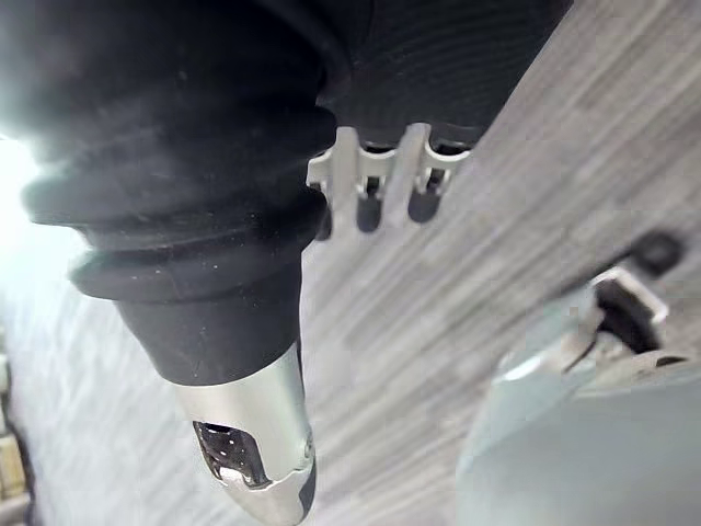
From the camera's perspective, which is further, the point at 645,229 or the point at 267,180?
the point at 645,229

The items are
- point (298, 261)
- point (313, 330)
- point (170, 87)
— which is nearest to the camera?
point (170, 87)

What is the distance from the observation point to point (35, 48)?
0.124 feet

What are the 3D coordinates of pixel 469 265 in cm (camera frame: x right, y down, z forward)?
(22.5, -1.9, 58.2)

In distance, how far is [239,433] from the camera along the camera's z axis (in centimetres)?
7.1

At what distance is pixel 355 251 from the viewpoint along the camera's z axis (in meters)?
0.72

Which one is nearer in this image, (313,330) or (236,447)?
(236,447)

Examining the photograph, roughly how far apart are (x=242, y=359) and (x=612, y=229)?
1.878 feet

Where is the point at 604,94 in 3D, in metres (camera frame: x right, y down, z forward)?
(0.372, -0.257, 0.463)

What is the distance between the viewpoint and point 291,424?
76 millimetres

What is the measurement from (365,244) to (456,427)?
0.40 m

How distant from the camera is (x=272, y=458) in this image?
0.07m

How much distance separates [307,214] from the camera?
0.211 ft

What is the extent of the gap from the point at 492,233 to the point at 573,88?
234mm

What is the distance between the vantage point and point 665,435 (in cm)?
20.3

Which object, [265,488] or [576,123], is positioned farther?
[576,123]

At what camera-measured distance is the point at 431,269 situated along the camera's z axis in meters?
0.62

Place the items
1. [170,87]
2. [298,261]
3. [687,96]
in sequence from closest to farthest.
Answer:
[170,87] < [298,261] < [687,96]

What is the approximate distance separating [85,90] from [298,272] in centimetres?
4.4

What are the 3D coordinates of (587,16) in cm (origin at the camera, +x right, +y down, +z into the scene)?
(35.4, -37.3, 46.5)

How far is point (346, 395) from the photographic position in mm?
762

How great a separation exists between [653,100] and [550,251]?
0.23m

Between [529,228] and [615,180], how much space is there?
0.12 meters
